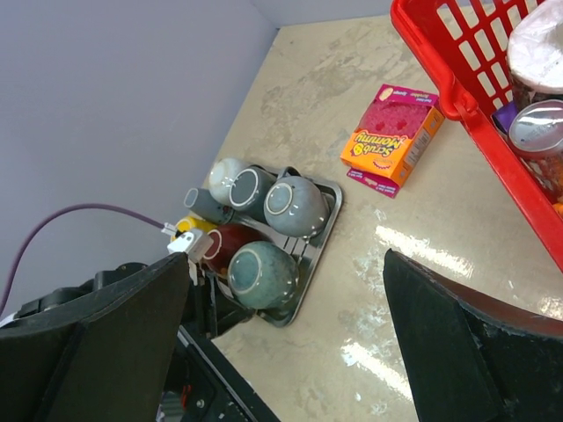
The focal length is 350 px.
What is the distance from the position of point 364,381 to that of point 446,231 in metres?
0.225

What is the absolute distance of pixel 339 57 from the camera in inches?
26.98

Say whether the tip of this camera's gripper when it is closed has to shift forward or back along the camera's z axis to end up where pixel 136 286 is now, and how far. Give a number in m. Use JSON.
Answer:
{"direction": "back", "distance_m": 0.048}

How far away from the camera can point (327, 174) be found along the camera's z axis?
610 mm

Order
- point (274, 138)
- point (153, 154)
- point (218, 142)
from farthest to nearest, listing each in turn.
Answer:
1. point (218, 142)
2. point (153, 154)
3. point (274, 138)

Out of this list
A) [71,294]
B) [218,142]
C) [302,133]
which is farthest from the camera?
[218,142]

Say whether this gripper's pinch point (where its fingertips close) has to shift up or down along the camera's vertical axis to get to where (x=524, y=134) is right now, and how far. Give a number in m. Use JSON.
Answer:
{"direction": "up", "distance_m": 0.088}

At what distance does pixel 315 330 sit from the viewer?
52.8cm

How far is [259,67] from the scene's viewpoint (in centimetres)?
88.9

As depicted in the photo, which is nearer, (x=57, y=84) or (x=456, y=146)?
(x=456, y=146)

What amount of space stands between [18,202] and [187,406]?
505 mm

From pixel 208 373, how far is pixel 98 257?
0.375 meters

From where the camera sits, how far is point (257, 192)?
0.579 meters

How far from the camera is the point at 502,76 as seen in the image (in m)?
0.461

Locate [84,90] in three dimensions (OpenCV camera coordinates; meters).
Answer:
(-0.398, -0.245, 0.669)

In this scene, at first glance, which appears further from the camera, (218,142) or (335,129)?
(218,142)

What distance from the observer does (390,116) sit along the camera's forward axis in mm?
514

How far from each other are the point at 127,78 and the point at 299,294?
56.1 centimetres

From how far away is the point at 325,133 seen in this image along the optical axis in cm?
64.5

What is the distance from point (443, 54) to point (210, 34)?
61.9 cm

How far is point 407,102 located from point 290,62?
0.379 m

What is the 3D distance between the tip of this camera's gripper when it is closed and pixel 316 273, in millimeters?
419

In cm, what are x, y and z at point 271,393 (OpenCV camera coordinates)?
(-2.7, 27.9, 54.2)

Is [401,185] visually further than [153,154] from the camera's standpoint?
No

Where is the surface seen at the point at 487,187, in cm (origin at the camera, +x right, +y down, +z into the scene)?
(25.1, -3.6, 43.3)

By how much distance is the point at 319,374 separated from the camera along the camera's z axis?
50.0 cm

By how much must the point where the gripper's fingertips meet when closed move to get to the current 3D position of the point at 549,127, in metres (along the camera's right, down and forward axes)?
(0.213, -0.090, 0.128)
